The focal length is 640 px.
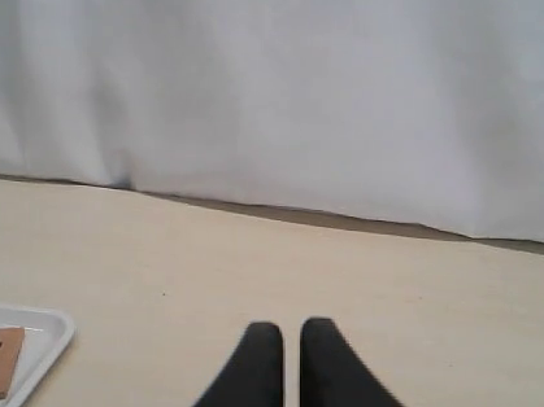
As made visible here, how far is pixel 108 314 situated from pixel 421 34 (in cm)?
38.6

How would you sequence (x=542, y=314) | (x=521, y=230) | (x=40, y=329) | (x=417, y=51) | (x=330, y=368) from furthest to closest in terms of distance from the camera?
(x=521, y=230) > (x=417, y=51) > (x=542, y=314) > (x=40, y=329) > (x=330, y=368)

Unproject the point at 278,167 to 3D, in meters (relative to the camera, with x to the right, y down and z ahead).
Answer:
(0.007, -0.039, 0.697)

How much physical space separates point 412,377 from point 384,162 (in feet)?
0.872

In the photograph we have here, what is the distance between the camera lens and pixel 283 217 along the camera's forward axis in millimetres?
723

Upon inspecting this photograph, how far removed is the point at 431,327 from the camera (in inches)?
20.95

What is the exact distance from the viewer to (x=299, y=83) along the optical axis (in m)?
0.656

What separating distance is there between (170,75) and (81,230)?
0.617ft

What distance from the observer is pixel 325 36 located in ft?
2.078

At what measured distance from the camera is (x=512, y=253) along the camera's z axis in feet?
2.205

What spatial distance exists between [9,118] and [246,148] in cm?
27.9

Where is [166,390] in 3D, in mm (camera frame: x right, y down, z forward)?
(-73, 130, 441)

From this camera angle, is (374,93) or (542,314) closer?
(542,314)

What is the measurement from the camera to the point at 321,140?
0.675 m

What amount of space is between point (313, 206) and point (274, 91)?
13.5cm

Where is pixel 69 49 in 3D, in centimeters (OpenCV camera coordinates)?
(-21.8, -16.6, 69.5)

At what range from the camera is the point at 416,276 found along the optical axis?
61.3 cm

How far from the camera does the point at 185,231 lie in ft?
2.214

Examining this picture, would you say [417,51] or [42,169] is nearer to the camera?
[417,51]

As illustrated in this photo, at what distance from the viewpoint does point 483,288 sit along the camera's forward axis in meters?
0.599

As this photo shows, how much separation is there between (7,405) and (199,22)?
0.407 m

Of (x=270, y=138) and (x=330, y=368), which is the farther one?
(x=270, y=138)

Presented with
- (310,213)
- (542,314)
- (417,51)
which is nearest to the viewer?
(542,314)
